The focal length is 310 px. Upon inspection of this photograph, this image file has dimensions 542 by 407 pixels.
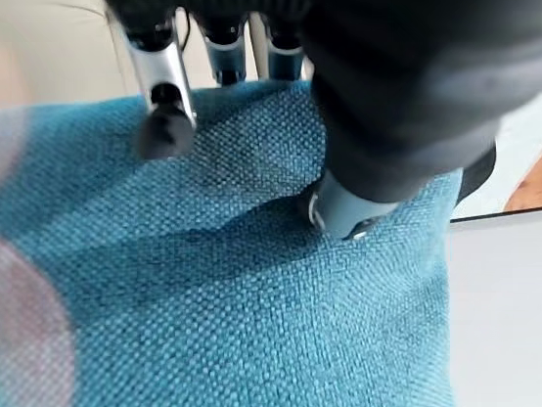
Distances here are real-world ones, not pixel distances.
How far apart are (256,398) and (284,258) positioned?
0.157ft

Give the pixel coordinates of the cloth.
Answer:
(243, 322)

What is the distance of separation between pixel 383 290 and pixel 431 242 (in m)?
0.032

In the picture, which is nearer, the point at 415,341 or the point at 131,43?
the point at 131,43

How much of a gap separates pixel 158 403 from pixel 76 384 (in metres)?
0.026

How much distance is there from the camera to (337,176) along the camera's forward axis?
0.080m

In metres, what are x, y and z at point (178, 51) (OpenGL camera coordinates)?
(-0.029, 0.047, -0.100)

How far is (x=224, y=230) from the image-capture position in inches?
4.41

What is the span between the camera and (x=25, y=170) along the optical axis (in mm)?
112

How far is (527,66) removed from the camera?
47 mm

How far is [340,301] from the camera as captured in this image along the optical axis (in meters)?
0.112

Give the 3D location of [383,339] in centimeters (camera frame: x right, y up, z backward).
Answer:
(4.4, -5.3, -11.6)

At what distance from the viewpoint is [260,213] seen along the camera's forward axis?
115 mm

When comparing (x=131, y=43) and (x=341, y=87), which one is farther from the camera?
(x=131, y=43)

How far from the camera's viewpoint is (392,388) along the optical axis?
0.369 feet

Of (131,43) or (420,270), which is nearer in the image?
(131,43)

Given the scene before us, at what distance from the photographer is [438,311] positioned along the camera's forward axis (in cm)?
13.0
